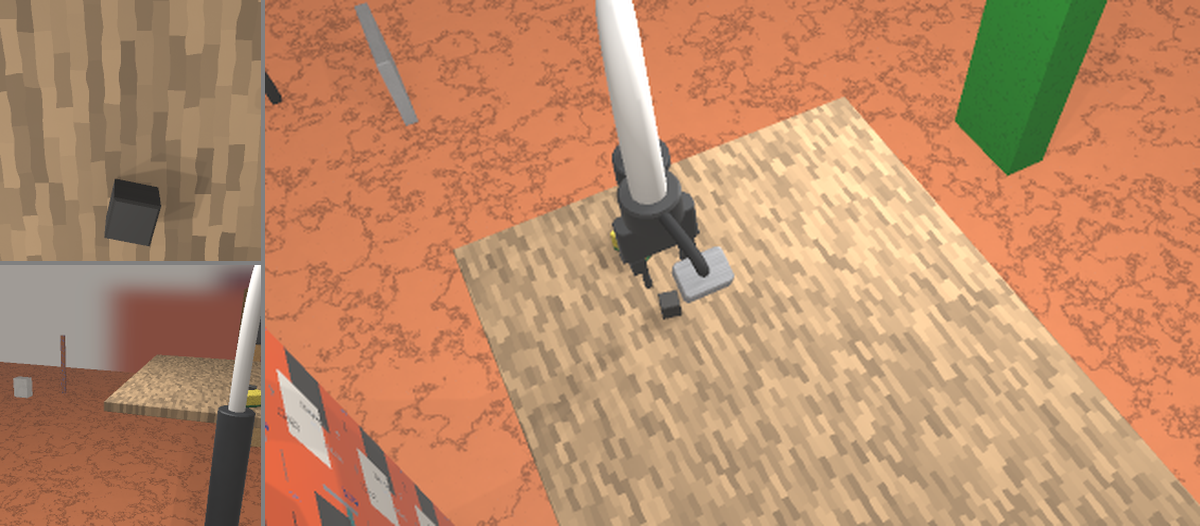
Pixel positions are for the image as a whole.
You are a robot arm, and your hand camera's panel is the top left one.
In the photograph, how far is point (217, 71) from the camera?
0.24 m

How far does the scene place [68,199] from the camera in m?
0.27

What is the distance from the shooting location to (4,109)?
0.25 meters

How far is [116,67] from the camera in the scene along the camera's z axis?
0.785ft

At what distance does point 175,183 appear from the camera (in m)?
0.26
